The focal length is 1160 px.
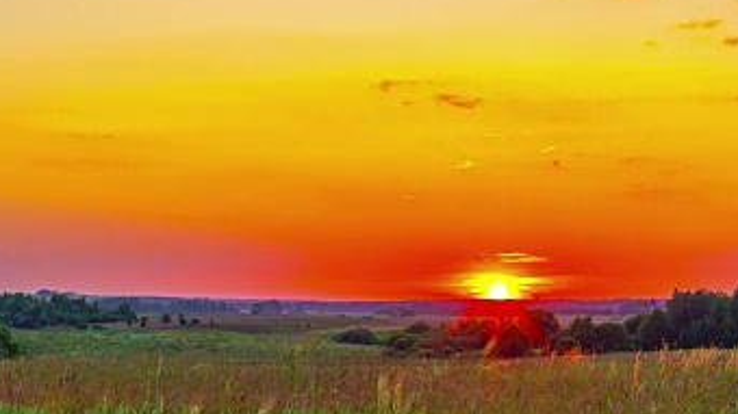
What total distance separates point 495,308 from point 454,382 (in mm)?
52174

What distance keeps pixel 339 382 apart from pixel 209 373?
252 cm

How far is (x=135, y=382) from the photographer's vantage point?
1437 centimetres

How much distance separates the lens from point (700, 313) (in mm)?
80275

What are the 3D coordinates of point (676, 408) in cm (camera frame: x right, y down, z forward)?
(322, 211, 1233)

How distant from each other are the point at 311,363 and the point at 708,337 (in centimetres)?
6481

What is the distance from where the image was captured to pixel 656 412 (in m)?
12.2

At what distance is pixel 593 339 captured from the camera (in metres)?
71.7

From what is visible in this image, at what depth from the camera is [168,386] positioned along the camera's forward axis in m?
14.4

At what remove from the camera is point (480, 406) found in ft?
40.2

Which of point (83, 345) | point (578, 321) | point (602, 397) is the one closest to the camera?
point (602, 397)

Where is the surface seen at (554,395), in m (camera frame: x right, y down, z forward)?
(2.12, 2.15, 13.42)

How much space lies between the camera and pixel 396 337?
62.1m

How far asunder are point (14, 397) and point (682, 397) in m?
7.36

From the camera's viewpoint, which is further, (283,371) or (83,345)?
(83,345)

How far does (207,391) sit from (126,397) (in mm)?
1542

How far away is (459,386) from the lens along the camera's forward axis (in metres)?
14.4

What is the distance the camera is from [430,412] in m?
11.8

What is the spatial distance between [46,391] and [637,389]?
659 centimetres

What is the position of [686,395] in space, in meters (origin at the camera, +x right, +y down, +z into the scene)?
(3.59, 2.13, 13.27)

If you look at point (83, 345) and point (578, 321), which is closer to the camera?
point (83, 345)

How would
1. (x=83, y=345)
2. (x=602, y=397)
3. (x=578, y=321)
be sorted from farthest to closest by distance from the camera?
(x=578, y=321)
(x=83, y=345)
(x=602, y=397)

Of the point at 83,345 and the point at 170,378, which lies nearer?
the point at 170,378
